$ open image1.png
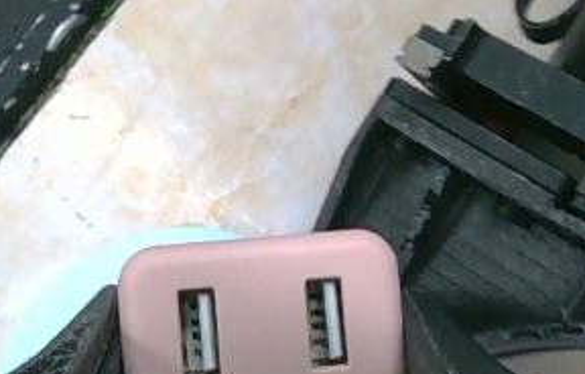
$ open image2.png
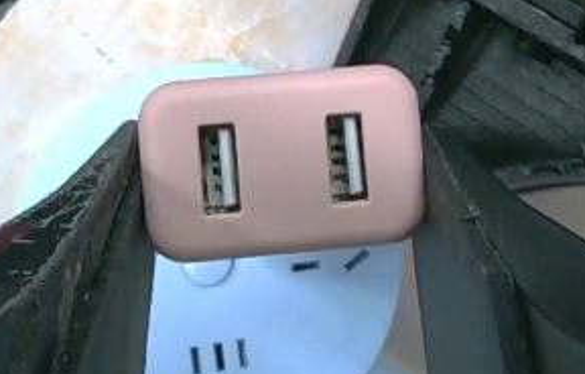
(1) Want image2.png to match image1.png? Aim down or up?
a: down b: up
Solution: b
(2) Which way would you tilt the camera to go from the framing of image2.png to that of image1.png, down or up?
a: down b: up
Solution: b
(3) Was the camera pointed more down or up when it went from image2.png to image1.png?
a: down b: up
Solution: b
